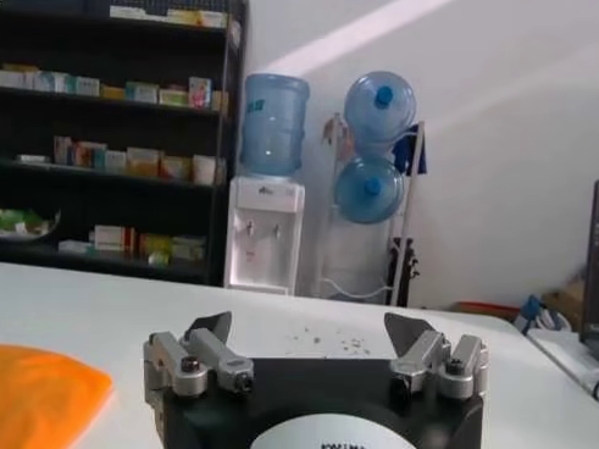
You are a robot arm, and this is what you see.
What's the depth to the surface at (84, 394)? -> 39.3 cm
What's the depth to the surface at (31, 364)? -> 43.0 cm
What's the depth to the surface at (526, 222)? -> 195.4 cm
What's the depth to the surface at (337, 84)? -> 184.9 cm
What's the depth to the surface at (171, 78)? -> 181.7 cm
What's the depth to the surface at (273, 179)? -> 164.9 cm
